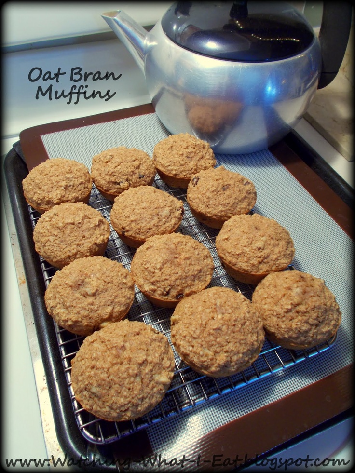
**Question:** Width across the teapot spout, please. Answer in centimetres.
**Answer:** 2.8 centimetres.

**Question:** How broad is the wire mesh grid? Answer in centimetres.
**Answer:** 21.1 centimetres.

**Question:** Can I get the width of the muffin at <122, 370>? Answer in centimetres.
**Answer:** 7.1 centimetres.

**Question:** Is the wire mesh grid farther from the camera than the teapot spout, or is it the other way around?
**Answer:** The teapot spout.

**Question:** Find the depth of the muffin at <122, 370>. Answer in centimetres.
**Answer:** 33.9 centimetres.

